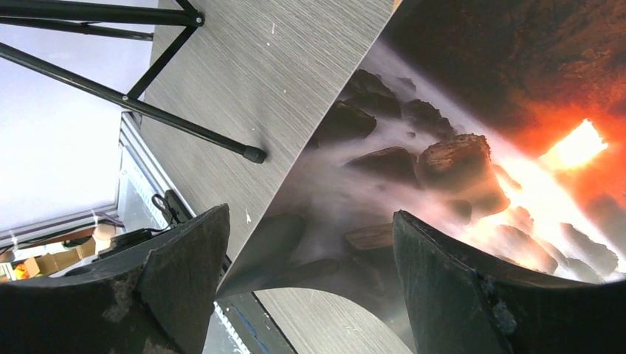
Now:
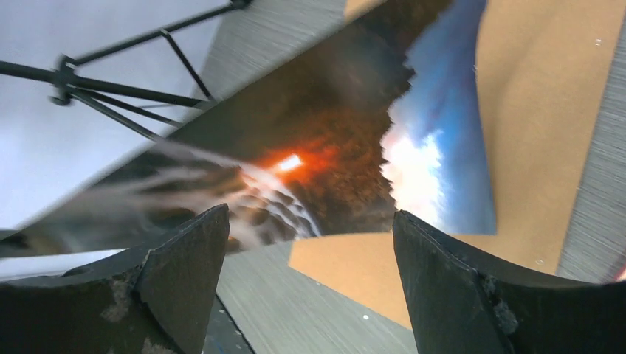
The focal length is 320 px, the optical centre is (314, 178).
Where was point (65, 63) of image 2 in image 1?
out of view
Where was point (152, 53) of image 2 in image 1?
out of view
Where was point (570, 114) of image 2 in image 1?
out of view
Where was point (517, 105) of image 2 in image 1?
out of view
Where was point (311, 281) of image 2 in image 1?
hidden
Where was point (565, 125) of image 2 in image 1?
out of view
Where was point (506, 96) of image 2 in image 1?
out of view
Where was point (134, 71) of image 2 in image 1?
out of view
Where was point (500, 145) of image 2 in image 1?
out of view
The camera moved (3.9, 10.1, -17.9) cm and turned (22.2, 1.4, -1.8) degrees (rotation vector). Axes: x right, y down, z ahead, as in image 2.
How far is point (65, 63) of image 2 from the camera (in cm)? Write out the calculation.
Same point in image 1: out of view, so can't triangulate
Depth by eye ≈ 46.7 cm
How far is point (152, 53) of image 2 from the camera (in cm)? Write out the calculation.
Same point in image 1: out of view, so can't triangulate
Depth by eye ≈ 68.7 cm
